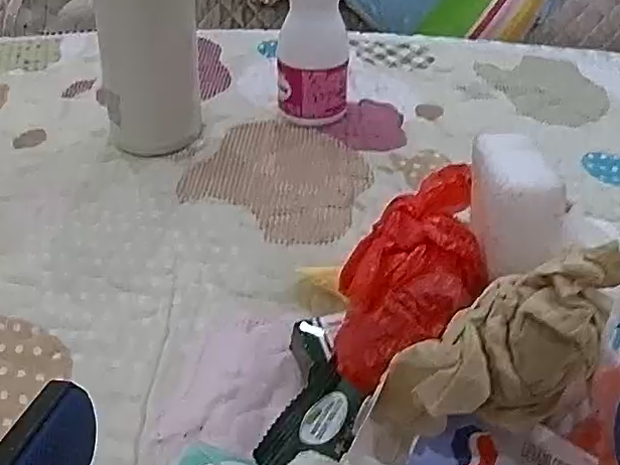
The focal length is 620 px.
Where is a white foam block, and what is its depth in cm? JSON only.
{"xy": [517, 194], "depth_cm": 23.2}
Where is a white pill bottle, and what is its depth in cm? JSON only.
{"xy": [314, 43], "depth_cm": 39.4}
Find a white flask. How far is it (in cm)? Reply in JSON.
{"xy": [145, 18], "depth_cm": 32.9}
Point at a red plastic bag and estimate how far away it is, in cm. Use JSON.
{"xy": [410, 270], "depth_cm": 23.8}
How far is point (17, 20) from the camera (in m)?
0.989
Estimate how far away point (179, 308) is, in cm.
29.4
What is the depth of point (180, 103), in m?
0.381
